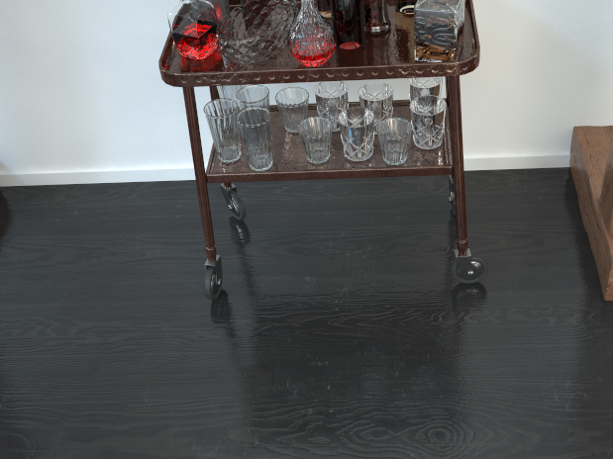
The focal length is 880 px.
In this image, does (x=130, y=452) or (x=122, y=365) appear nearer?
(x=130, y=452)

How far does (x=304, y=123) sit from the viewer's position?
2.30m

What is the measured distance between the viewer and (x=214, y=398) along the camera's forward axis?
2265mm

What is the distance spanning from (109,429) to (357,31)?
3.81ft

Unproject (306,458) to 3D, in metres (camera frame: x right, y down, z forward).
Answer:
(0.00, 0.55, 2.10)

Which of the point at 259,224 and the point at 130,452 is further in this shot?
the point at 259,224

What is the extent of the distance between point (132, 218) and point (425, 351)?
3.59ft

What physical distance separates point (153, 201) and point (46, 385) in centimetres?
78

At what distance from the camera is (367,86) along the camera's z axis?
7.77 ft

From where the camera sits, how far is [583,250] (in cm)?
254

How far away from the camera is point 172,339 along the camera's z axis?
7.99 ft

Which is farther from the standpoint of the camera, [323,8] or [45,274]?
[45,274]

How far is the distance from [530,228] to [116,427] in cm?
133

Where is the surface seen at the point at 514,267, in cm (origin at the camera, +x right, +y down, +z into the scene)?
(60, 11, 252)

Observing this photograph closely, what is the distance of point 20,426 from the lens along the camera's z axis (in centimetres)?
226

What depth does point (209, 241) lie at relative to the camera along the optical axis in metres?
2.44

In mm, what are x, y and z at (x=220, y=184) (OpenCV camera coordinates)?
(-267, -140, 2755)

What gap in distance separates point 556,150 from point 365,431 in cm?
121

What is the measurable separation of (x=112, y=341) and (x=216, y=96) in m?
0.74

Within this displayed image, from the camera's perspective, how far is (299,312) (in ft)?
8.10

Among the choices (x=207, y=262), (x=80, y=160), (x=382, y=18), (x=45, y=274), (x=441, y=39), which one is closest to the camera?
(x=441, y=39)

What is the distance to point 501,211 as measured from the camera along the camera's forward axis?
2.71 metres

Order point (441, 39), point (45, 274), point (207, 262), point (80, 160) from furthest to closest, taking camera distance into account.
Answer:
point (80, 160), point (45, 274), point (207, 262), point (441, 39)
